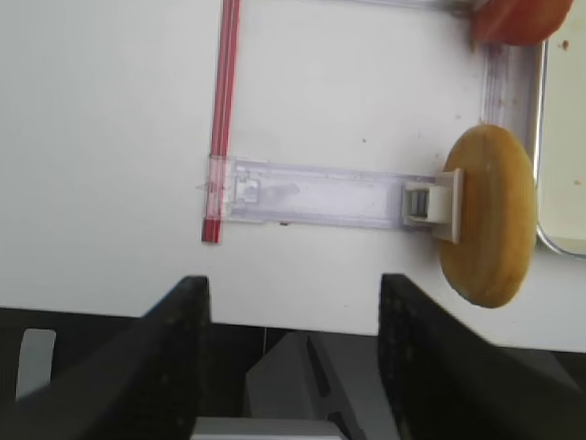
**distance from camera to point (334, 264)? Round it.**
Its depth is about 12 inches.

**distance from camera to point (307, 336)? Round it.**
Its depth is about 35 inches.

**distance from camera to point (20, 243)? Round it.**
Its depth is about 11 inches.

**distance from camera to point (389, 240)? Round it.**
Its depth is about 12 inches.

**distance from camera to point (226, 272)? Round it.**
Its depth is about 12 inches.

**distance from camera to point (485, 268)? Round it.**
Its depth is about 9 inches.

